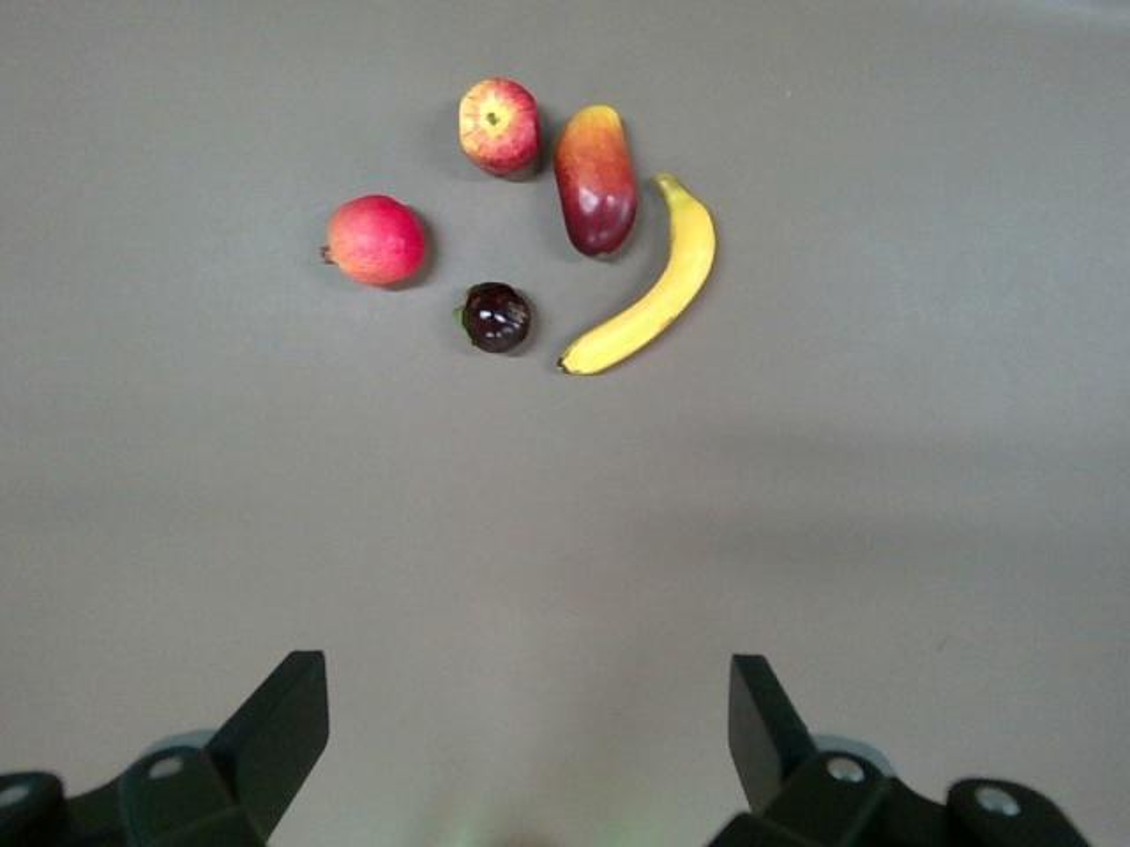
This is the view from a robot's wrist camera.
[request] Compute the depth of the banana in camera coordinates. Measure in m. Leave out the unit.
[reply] 0.580
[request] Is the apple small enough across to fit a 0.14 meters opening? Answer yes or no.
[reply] Yes
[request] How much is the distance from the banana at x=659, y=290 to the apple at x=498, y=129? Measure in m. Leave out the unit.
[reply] 0.183
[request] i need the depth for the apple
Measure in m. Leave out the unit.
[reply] 0.545
